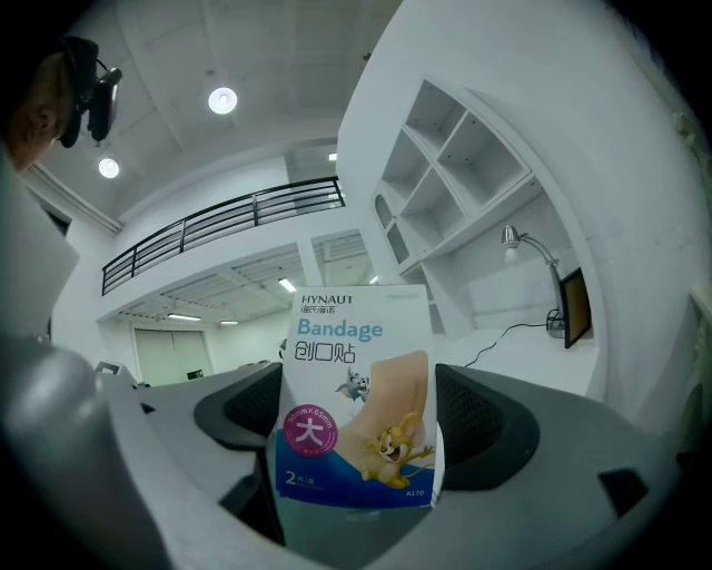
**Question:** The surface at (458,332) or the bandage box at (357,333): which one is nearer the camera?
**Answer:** It looks like the bandage box at (357,333) is nearer.

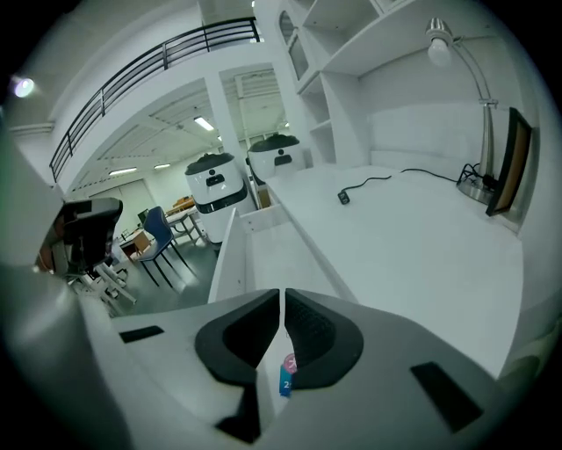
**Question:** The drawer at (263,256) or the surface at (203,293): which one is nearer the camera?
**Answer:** It looks like the drawer at (263,256) is nearer.

